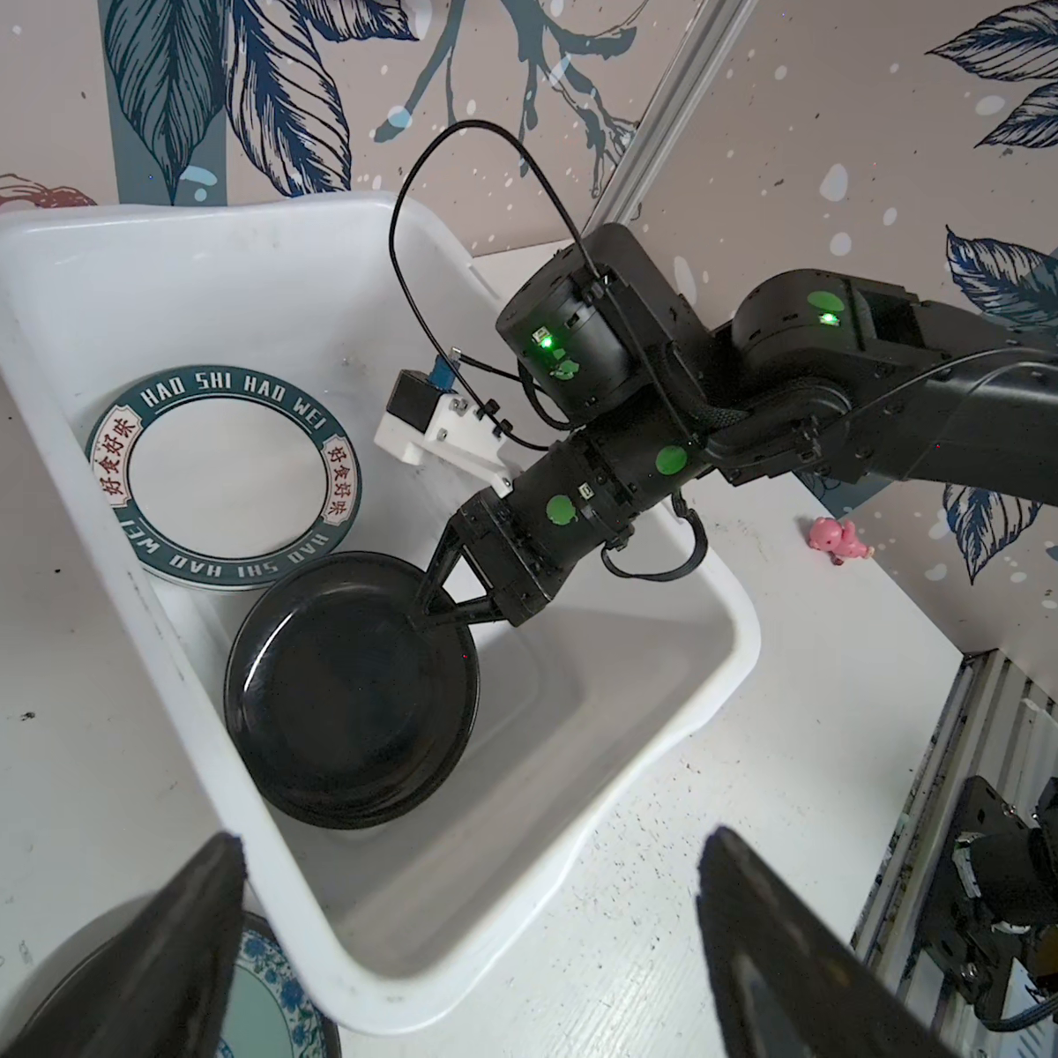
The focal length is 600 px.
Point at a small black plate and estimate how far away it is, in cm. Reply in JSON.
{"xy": [353, 692], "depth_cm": 38.5}
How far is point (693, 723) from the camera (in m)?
0.317
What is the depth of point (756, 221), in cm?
74.3
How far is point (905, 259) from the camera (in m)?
0.643
